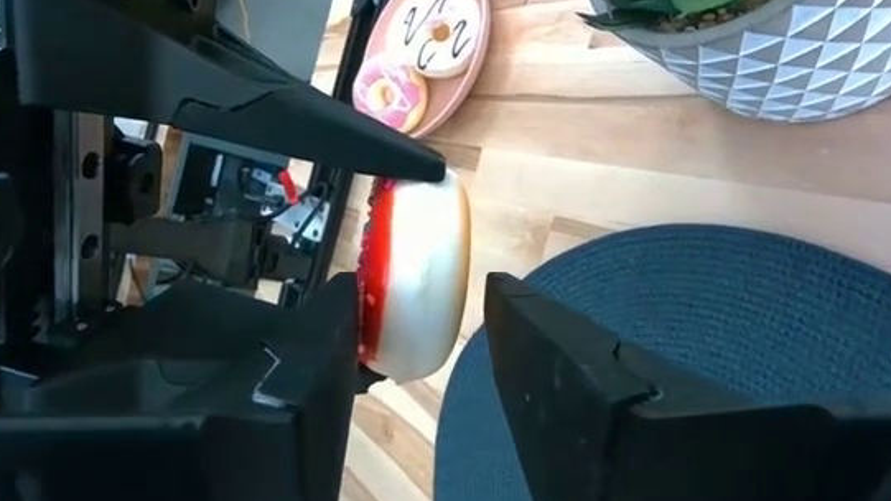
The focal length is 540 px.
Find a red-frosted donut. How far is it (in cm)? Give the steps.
Location: (419, 228)
Edge pixels: (407, 380), (418, 182)
Span in the image = sqrt((418 - 407)^2 + (380 - 182)^2) = 198 px
Real span ≈ 3.9 cm
Depth = focal length * real span / span in the image = 540 * 3.9 / 198 = 10.6 cm
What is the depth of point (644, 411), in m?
0.057
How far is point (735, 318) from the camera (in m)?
0.299
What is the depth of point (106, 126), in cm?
13.0
